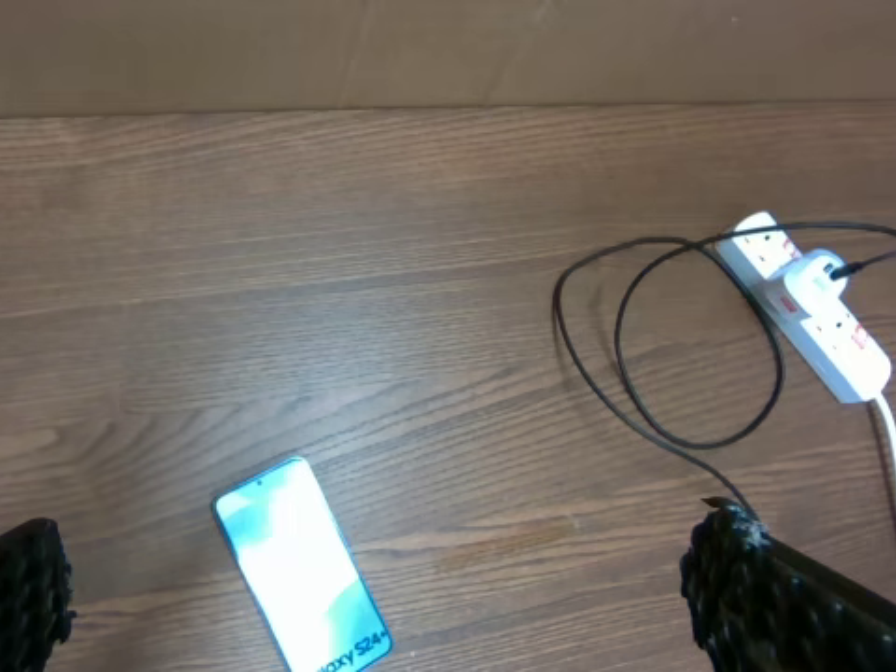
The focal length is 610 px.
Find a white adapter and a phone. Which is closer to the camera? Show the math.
White adapter: at (796, 290), depth: about 55.3 cm
Phone: at (277, 521), depth: about 44.7 cm
Compare the depths: 44.7 < 55.3
Answer: phone
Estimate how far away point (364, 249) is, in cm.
52.6
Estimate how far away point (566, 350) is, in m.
0.545
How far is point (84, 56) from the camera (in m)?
0.444
